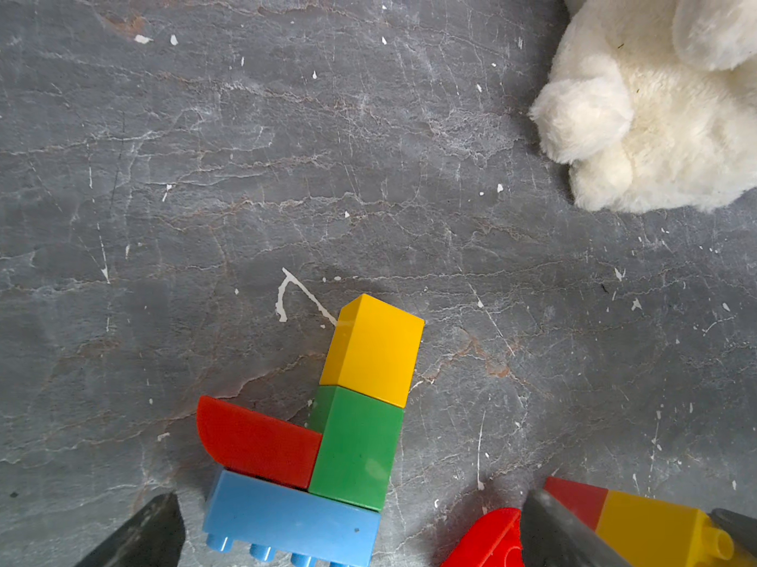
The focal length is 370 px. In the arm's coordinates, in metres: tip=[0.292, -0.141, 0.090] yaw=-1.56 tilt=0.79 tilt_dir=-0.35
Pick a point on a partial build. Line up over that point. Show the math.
Partial build: pixel (338, 452)
Going straight down, the gripper lands at: (309, 486)
Gap right in the image ~ 0.011 m
Gap up in the image ~ 0.011 m
Image right, in the arm's axes = (cos(yaw), sin(yaw)) = (cos(-1.56), sin(-1.56)) = (0.011, -1.000)
Image up, in the arm's axes = (-sin(yaw), cos(yaw)) = (1.000, 0.011)
Move = gap right * image right + gap up * image up = 0.011 * (0.011, -1.000) + 0.011 * (1.000, 0.011) = (0.011, -0.011) m
New position = tip + move = (0.292, -0.141) + (0.011, -0.011) = (0.303, -0.152) m
Distance to move = sqrt(0.011**2 + (-0.011)**2) = 0.016 m
Lined up already (within 0.02 m)? 0.016 < 0.02, so yes
